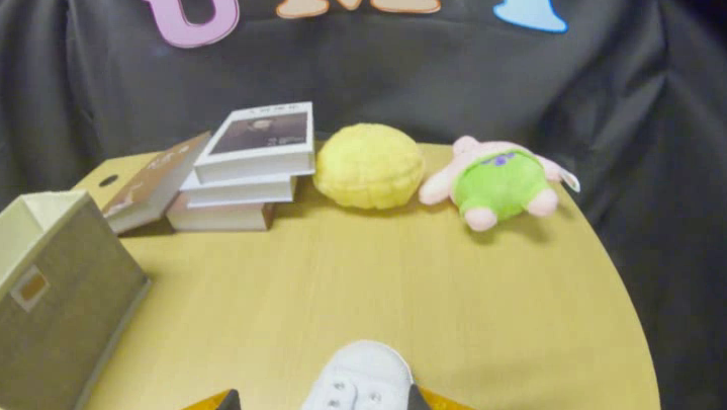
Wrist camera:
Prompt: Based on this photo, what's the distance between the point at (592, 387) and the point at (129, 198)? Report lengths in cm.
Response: approx 68.9cm

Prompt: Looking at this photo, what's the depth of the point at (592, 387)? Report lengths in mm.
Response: About 233mm from the camera.

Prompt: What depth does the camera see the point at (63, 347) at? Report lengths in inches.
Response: The point at (63, 347) sits about 8.1in away.

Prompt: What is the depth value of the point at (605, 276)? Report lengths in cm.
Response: It's 36.1cm away.

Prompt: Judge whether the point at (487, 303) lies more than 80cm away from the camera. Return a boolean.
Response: false

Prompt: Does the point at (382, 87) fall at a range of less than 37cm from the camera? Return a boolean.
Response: false

